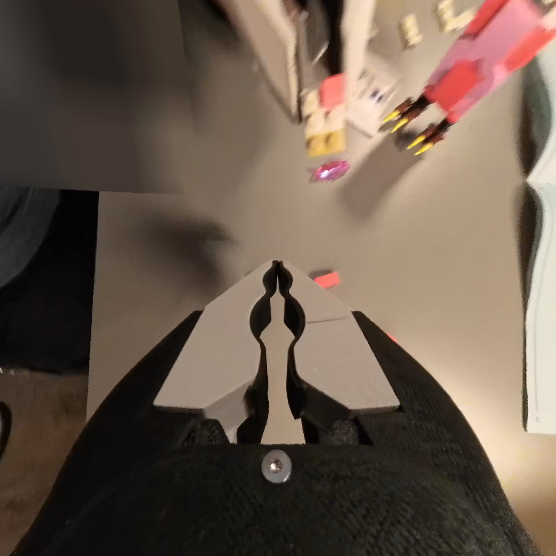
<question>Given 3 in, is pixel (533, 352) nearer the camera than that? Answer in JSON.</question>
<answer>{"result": false}</answer>
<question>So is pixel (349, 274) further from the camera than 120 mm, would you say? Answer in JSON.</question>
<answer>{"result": true}</answer>
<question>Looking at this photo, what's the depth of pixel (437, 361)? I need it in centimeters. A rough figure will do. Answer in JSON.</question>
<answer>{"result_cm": 19}</answer>
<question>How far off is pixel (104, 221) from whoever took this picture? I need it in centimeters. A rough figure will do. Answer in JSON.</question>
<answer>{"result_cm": 18}</answer>
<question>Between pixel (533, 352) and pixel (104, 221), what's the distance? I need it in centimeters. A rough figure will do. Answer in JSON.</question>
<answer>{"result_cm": 33}</answer>
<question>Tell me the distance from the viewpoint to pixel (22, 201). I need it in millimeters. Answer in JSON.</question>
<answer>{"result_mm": 205}</answer>
